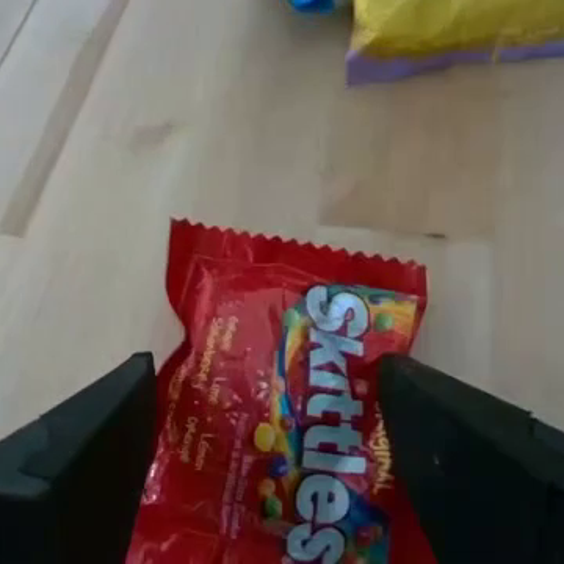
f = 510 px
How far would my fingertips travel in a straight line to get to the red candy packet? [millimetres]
23
